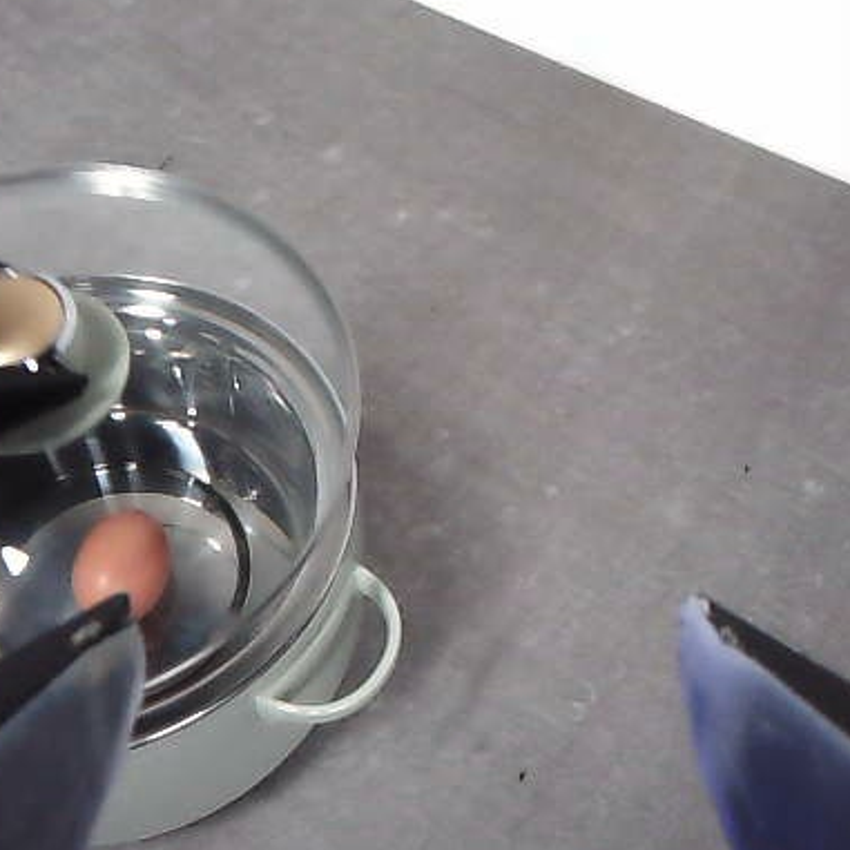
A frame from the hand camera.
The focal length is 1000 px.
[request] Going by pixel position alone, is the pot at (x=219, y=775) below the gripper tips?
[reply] Yes.
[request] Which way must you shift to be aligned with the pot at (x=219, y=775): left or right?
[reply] Left.
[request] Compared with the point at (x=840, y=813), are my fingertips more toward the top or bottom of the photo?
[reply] Top.
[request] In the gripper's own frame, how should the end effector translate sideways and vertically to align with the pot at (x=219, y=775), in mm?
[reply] 82 millimetres to the left, 222 millimetres down.
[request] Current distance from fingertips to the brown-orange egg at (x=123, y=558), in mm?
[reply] 351 millimetres.
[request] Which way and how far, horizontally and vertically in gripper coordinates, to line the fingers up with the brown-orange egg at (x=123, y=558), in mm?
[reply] 130 millimetres to the left, 150 millimetres down.
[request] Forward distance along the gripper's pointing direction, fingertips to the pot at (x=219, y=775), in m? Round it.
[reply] 0.23 metres.
